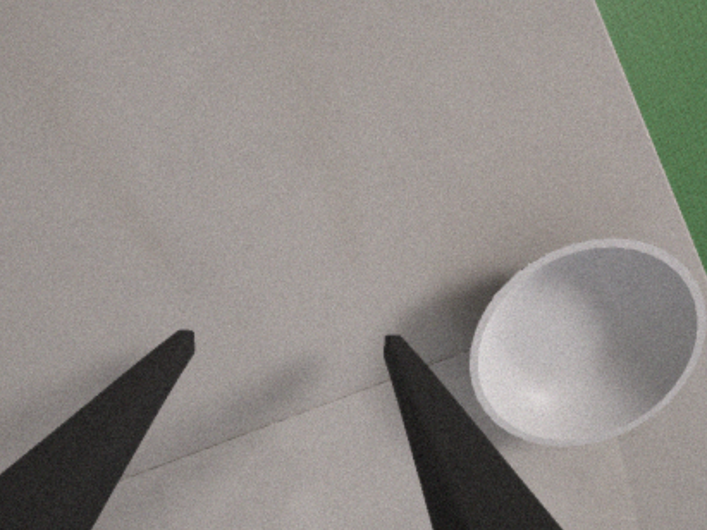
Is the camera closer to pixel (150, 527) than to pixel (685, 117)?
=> Yep.
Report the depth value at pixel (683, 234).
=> 7 inches.
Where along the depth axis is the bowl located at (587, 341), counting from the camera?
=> 7 inches.
